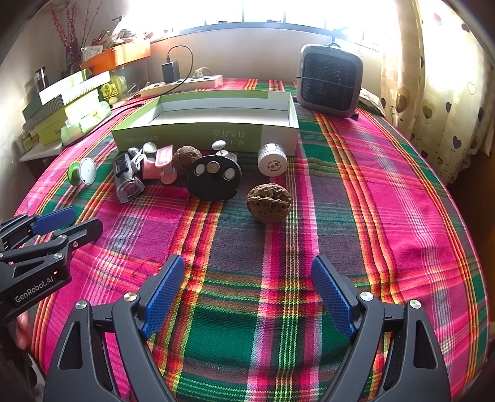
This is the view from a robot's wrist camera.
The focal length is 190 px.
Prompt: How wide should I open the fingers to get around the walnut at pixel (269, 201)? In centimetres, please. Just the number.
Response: 3.0

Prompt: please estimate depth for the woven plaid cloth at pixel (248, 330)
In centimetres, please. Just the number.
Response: 9.1

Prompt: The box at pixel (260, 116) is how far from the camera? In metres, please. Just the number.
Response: 0.270

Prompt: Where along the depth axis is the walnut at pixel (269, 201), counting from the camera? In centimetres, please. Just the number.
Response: 12.4

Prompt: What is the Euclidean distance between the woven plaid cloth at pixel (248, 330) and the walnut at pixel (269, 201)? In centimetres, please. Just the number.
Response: 8.1

